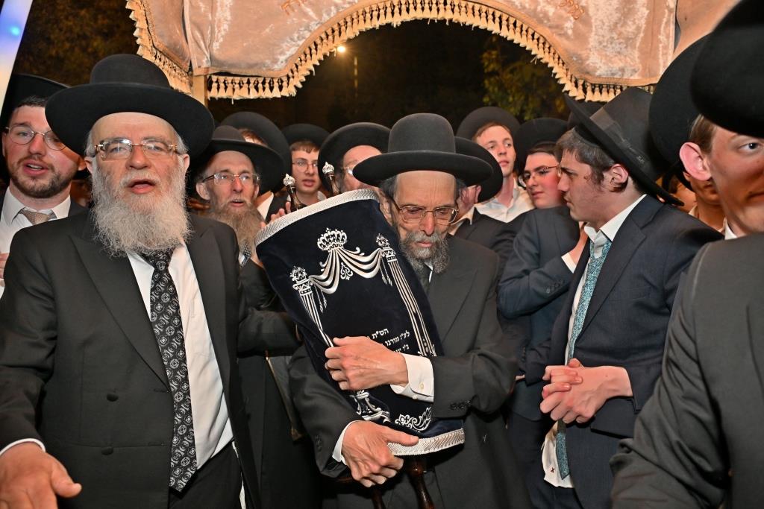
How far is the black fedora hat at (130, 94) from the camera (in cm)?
105.9
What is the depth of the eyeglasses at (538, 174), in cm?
170.2
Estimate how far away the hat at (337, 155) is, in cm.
184.5
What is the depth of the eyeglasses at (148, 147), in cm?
99.2
